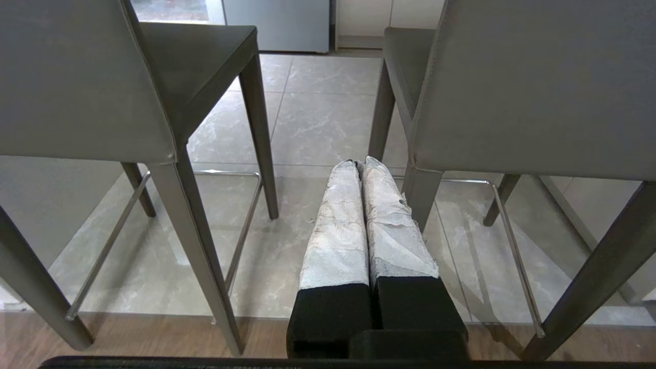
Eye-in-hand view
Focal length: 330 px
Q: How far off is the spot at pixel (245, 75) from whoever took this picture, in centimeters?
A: Looks like 72.3 cm.
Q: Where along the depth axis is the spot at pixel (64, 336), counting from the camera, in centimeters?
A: The depth is 69.6 cm.
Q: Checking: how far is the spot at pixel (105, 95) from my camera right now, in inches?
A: It's 13.2 in away.
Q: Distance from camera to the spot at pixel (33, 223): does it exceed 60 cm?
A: yes
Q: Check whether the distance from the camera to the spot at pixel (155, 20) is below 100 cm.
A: no
